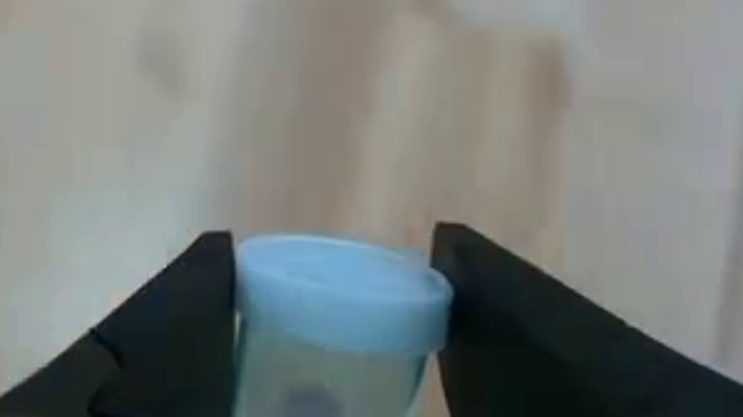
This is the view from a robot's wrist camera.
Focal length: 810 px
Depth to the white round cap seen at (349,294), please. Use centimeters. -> 9.1 centimeters
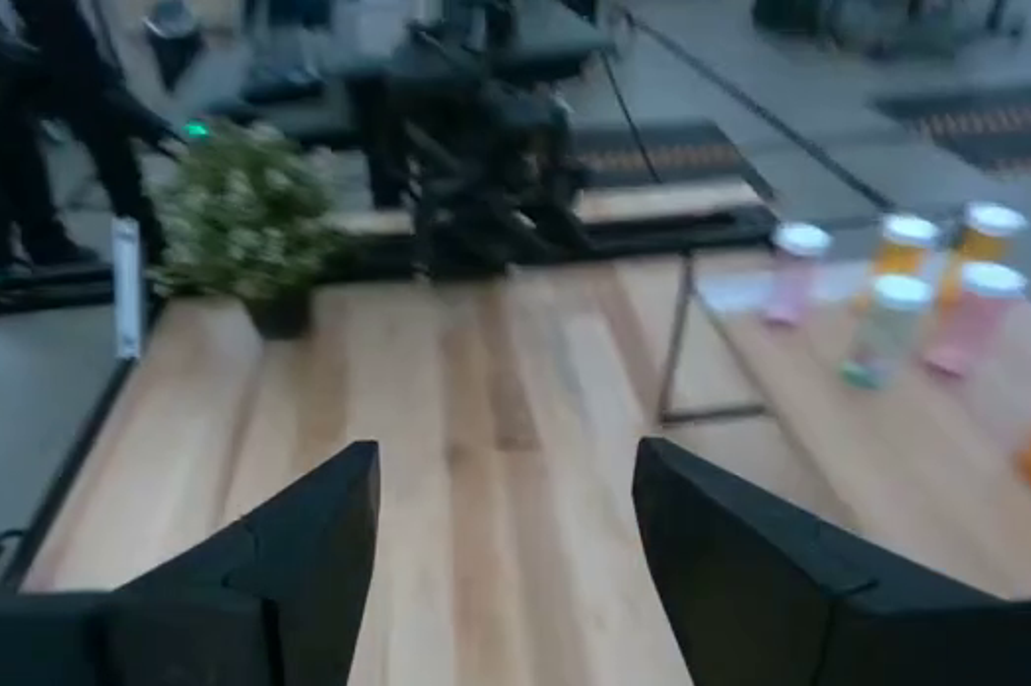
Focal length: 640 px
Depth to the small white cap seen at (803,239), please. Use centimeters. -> 37.8 centimeters
